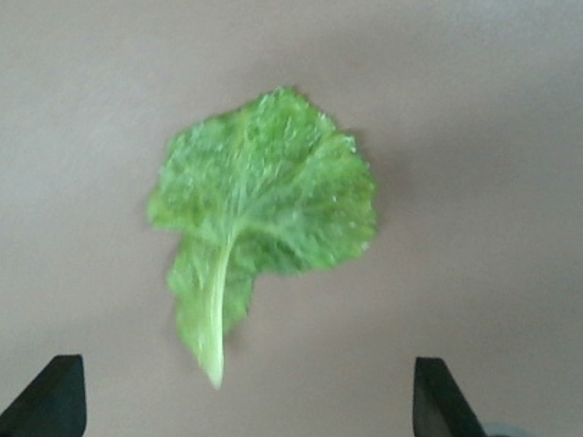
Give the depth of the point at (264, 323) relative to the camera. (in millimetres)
357 mm.
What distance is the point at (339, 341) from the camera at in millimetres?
363 mm.
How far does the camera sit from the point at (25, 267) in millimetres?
340 mm.
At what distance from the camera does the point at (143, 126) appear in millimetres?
327 mm.
